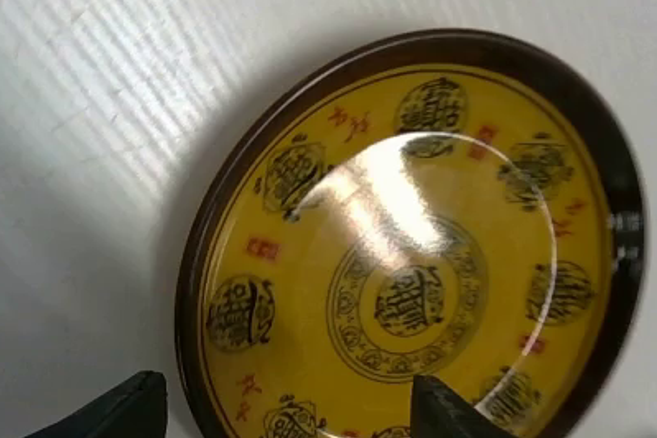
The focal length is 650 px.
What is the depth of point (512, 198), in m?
0.197
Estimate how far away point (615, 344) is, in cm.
22.0
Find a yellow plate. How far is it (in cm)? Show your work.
Pixel: (428, 211)
Edges: (188, 393), (630, 154)
Apparent size = √((630 − 188)² + (393 − 154)²) = 502 px
Real size ≈ 15.0 cm
Depth = focal length × real size / apparent size = 650 × 15.0 / 502 = 19.4 cm
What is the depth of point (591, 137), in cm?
19.1
